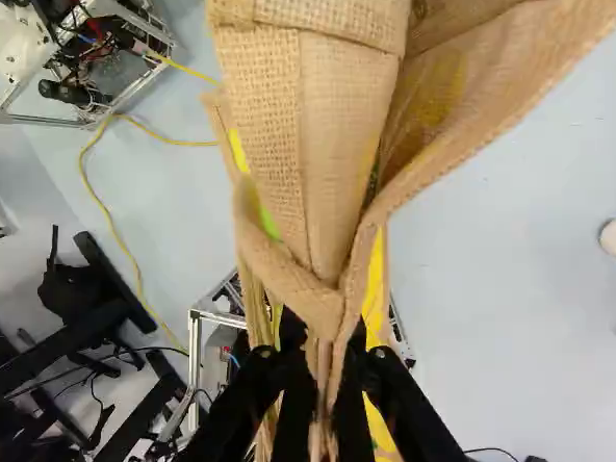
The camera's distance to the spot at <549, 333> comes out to 1.04 m.
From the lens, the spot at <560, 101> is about 0.83 m away.
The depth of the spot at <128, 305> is 1.30 m.
